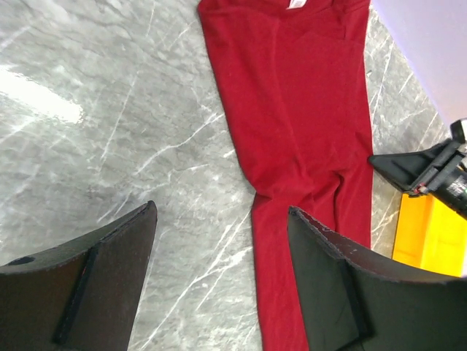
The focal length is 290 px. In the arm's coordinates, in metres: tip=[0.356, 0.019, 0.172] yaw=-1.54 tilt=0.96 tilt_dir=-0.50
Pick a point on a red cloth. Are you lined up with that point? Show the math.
Red cloth: pixel (287, 66)
Going straight down, the gripper lands at: (133, 182)
Offset right in the picture ≈ 0.188 m
Offset up in the picture ≈ 0.136 m
Picture right, in the arm's axes = (cos(yaw), sin(yaw)) = (cos(-1.54), sin(-1.54)) = (0.031, -1.000)
Picture up, in the arm's axes = (-sin(yaw), cos(yaw)) = (1.000, 0.031)
Move = offset right · picture right + offset up · picture up = 0.188 · (0.031, -1.000) + 0.136 · (1.000, 0.031) = (0.142, -0.184) m
New position = tip + move = (0.356, 0.019) + (0.142, -0.184) = (0.498, -0.165) m
Length of the move = √(0.142² + (-0.184)²) = 0.232 m
Lined up (within 0.02 m)? 0.232 ≥ 0.02, so no
